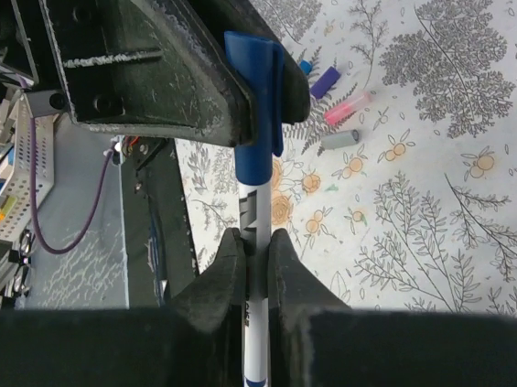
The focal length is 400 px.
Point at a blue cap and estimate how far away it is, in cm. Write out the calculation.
Pixel: (263, 101)
Endpoints: (253, 35), (265, 183)
Size in pixels = √((265 - 253)² + (183 - 35)²) = 148 px
True size ≈ 4.0 cm
Depth = focal length · true size / size in pixels = 400 · 4.0 / 148 = 10.8 cm
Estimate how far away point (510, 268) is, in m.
0.222
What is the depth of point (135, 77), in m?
0.130
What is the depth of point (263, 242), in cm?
12.1
